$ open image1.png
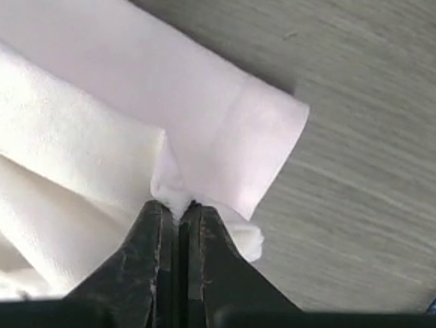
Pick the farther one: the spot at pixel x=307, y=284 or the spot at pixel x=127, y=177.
spot at pixel x=307, y=284
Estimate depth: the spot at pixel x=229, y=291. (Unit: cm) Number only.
8.9
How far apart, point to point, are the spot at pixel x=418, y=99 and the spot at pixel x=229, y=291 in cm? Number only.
16.6
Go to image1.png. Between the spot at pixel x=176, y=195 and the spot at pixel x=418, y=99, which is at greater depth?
spot at pixel x=418, y=99
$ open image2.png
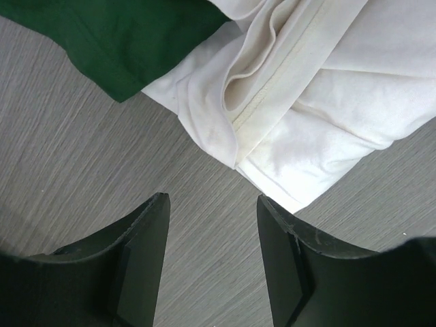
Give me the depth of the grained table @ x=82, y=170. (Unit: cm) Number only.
28.3
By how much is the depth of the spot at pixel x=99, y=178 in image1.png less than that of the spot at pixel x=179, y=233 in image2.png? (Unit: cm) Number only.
11.4
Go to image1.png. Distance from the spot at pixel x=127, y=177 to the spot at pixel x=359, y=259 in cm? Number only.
12.0
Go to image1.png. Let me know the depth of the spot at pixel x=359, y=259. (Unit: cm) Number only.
24.9
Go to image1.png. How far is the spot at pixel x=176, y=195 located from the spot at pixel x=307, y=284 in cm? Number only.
11.3
